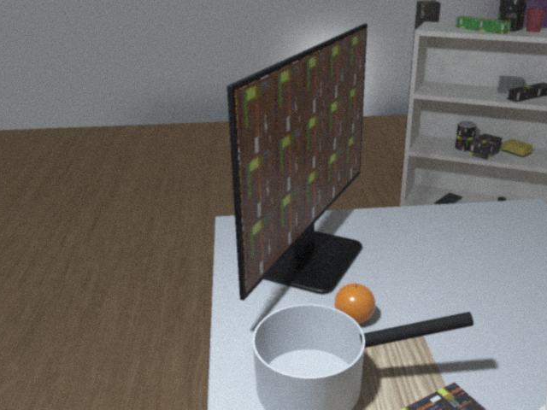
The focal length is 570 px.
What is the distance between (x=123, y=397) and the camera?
7.049 feet

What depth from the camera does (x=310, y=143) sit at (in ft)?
3.575

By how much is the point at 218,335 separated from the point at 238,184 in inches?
12.22

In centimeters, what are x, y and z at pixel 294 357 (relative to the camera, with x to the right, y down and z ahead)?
(3.5, 25.7, 95.2)

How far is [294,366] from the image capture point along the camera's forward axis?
0.932 metres

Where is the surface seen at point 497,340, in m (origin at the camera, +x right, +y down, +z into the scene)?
(0.393, 0.238, 0.980)

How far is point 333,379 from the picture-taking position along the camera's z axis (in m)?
0.791

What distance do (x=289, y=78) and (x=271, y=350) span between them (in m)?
0.455

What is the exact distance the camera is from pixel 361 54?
125.7cm

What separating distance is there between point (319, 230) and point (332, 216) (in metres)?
0.078

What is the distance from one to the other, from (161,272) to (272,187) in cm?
205.5

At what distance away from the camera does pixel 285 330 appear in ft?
3.094

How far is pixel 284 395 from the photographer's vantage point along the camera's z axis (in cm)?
80.9

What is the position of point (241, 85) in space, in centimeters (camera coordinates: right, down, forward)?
(-4.6, -17.1, 81.5)

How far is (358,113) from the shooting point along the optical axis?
1319 millimetres

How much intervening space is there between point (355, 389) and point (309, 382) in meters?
0.092

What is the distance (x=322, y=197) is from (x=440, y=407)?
514 mm

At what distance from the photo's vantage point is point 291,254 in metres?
1.238
